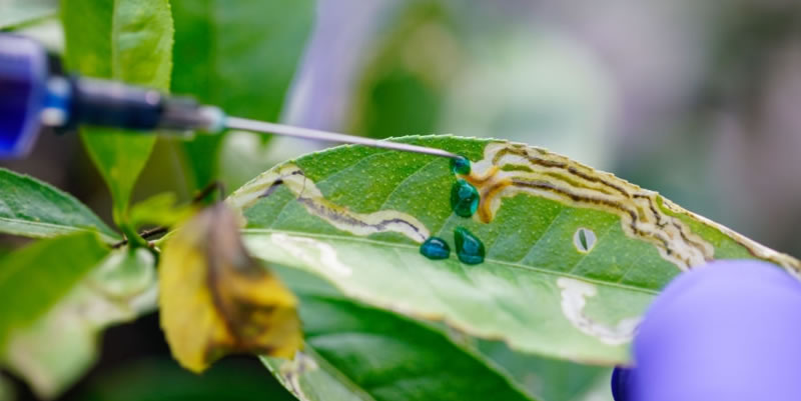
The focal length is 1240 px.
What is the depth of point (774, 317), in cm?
12.5
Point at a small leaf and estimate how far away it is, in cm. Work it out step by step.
Pixel: (221, 295)
Opposite edges: (179, 229), (275, 355)
Size in the image = √((275 - 179)² + (355 - 229)²) = 158 px
True size ≈ 1.5 cm
Depth = focal length × true size / size in the image = 1240 × 1.5 / 158 = 11.8 cm
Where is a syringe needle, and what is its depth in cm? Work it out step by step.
Pixel: (329, 136)
Opposite edges: (225, 122), (460, 156)
Size in the image = √((460 - 225)² + (156 - 122)²) = 237 px
True size ≈ 2.5 cm
Depth = focal length × true size / size in the image = 1240 × 2.5 / 237 = 13.1 cm
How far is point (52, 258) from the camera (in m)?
0.121
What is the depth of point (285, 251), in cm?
13.3
